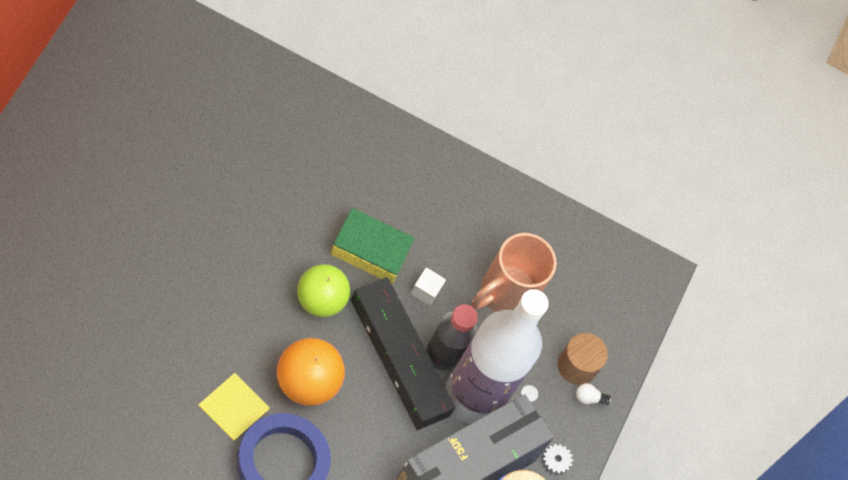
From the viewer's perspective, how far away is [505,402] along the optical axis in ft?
8.604

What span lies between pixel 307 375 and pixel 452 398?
19.0cm

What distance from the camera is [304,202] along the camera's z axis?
9.008 ft

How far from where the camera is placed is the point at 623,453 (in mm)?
3655

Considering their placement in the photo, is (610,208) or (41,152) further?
(610,208)

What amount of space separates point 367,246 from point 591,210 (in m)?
0.317

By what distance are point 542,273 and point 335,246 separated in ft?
0.857

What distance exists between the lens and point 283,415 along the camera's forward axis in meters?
2.597

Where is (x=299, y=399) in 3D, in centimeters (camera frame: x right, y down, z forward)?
(-14.8, 19.0, 259.0)

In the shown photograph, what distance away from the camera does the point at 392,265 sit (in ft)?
8.850

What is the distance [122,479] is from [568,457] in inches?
21.34

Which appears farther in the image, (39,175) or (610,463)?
(610,463)

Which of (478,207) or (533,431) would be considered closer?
(533,431)

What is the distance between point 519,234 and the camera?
8.785 feet

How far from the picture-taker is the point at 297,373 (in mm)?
2575

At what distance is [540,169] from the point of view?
3848 millimetres

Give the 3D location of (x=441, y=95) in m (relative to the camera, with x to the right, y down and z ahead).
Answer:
(0.031, -0.257, 3.868)

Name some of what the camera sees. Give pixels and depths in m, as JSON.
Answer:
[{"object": "cylinder", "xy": [582, 358], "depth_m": 2.682}, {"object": "bottle", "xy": [452, 337], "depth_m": 2.606}]
